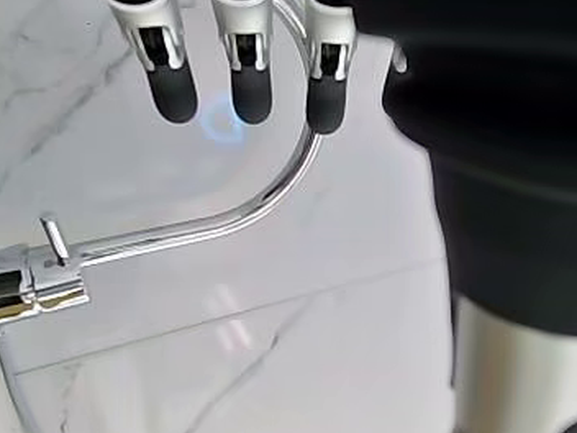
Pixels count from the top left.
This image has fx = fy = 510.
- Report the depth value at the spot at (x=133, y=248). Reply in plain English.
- The spot at (x=133, y=248) sits about 17.1 inches away.
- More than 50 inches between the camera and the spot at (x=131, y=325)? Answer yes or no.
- no
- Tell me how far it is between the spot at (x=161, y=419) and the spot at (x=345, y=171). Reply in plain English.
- Somewhere around 13.4 inches.
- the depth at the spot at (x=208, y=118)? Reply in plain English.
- Its depth is about 19.8 inches.
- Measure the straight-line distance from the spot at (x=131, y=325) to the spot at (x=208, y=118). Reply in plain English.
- approx 8.8 inches
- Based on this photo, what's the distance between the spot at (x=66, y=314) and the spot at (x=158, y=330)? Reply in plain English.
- Roughly 3.5 inches in a straight line.
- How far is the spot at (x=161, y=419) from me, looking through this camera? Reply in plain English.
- Around 22.5 inches.
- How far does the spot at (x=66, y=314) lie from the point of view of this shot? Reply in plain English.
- Its depth is about 20.0 inches.
